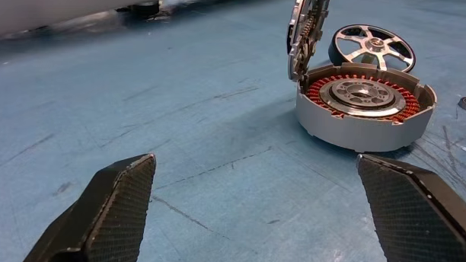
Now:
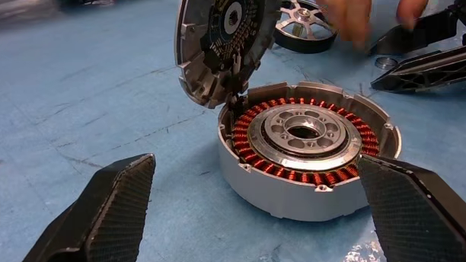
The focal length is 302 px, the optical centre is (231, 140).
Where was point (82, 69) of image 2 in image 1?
[146, 89]
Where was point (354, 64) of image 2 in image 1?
hidden
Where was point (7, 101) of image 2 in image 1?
[76, 119]
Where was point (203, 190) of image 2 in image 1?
[273, 243]
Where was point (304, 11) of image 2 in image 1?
[378, 40]
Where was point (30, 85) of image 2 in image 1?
[97, 103]
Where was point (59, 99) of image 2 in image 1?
[123, 120]
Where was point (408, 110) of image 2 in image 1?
out of view
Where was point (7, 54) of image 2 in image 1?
[77, 69]
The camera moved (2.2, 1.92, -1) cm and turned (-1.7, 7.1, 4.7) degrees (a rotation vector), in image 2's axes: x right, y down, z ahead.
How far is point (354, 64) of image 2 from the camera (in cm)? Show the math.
Match in image 1: hidden, so can't triangulate
Depth by eye ≈ 28.8 cm
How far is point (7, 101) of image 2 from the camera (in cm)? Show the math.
Match in image 1: (76, 119)
Lens distortion: small
Without the rotation = (76, 119) rotated by (1.7, -7.1, -4.7) degrees = (23, 123)
Parallax in y = 123 − 101 = 22 px
Pixels from centre = 123 − 140 = -17 px
Depth = (focal length × move down − pixels from centre × move ahead) ÷ parallax = (302 × 1.92 − (-17) × (-1)) ÷ 22 = (579.84 − 17) ÷ 22 = 562.84 ÷ 22 = 25.6 cm
